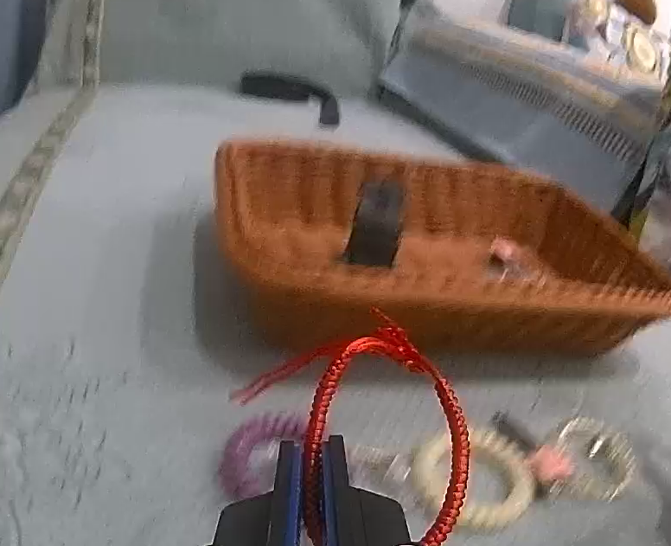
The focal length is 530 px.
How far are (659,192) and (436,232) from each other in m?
0.289

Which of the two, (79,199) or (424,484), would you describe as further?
(79,199)

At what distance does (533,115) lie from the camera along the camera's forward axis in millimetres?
738

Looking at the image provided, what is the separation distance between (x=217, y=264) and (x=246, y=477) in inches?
6.93

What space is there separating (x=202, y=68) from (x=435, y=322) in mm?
954

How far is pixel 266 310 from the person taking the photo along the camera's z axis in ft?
0.823

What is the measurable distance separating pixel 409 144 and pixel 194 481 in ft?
2.316

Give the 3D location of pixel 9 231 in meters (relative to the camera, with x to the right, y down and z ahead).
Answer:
(-0.242, -0.036, 0.342)

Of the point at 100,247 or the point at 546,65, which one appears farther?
the point at 546,65

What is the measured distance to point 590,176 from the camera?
0.623 metres

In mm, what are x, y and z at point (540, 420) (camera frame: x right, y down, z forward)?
(110, 76, 260)

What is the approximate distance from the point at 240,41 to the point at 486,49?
504mm

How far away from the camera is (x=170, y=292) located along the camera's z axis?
0.304 m

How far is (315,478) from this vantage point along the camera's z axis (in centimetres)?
10.8

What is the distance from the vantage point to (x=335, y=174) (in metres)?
0.389

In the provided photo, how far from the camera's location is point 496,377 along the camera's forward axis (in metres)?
0.286

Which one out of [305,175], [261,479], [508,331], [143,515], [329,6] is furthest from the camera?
[329,6]

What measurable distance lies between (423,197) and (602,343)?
174 mm

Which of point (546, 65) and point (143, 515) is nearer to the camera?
point (143, 515)

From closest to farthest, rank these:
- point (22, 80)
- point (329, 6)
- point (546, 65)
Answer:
1. point (546, 65)
2. point (22, 80)
3. point (329, 6)

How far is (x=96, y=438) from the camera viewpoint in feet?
0.656

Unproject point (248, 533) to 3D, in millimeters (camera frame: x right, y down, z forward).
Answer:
(-15, 45, 84)

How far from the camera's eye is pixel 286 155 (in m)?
0.375
